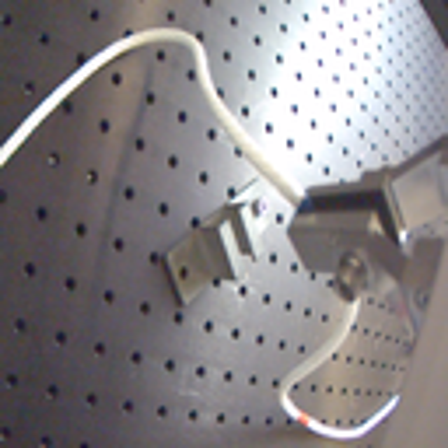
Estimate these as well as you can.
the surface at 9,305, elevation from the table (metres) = 0.00
